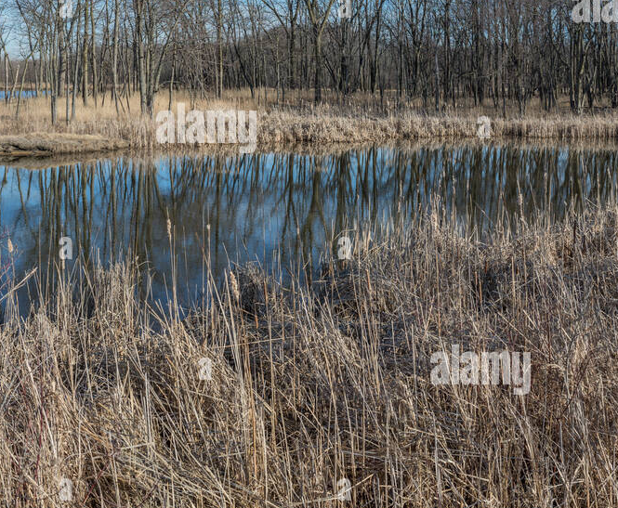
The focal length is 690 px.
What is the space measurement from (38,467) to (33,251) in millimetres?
7685

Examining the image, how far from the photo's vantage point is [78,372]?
197 inches

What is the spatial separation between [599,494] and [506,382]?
0.90m

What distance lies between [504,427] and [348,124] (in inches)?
941

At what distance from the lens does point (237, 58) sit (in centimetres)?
5602

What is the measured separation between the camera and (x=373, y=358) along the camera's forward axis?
448cm

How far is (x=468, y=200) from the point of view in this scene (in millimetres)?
14867

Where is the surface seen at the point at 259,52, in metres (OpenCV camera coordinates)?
(-4.08, -16.84, 56.17)

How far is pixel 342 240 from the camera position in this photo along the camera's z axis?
1060 cm

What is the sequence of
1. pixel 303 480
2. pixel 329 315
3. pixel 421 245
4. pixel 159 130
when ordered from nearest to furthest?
1. pixel 303 480
2. pixel 329 315
3. pixel 421 245
4. pixel 159 130

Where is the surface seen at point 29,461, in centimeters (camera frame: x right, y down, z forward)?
(-134, 99, 327)

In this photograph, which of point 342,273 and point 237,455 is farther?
point 342,273

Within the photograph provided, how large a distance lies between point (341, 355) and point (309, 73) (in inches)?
2220

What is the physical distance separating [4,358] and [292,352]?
2.10 metres

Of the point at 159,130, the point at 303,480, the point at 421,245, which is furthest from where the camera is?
the point at 159,130

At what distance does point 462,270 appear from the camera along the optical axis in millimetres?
7181

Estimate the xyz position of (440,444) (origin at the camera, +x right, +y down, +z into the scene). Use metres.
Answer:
(0.69, 1.01, 4.02)

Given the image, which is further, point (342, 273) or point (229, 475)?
point (342, 273)

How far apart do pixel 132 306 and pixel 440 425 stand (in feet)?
9.81

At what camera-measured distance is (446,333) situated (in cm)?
560

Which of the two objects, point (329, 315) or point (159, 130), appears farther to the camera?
point (159, 130)

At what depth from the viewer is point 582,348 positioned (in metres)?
4.80

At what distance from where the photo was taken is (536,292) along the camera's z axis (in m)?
6.51
